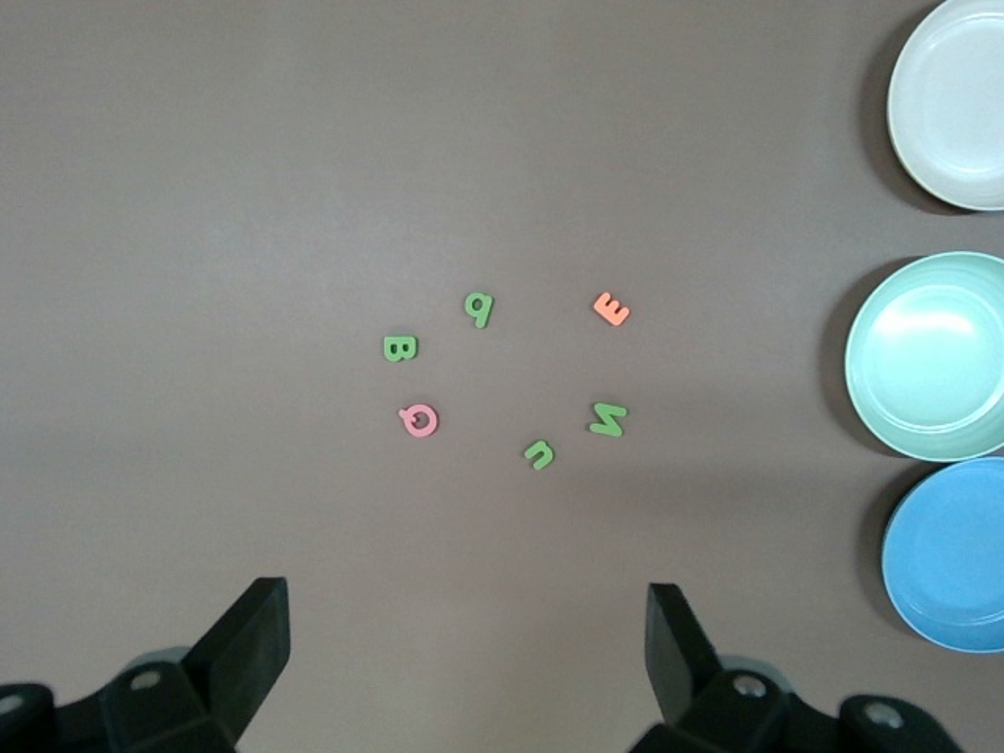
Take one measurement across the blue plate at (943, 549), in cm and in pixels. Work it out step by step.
Physical size: about 17.8 cm
Opposite edges: (942, 469), (942, 645)
Apparent size = 645 - 469 = 176 px
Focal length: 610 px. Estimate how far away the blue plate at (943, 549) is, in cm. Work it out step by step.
Depth = focal length * physical size / apparent size = 610 * 17.8 / 176 = 61.7 cm
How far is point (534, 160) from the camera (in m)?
0.582
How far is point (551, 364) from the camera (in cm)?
60.1
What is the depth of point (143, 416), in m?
0.619
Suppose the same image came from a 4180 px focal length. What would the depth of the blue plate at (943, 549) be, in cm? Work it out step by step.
Depth = focal length * physical size / apparent size = 4180 * 17.8 / 176 = 422.8 cm
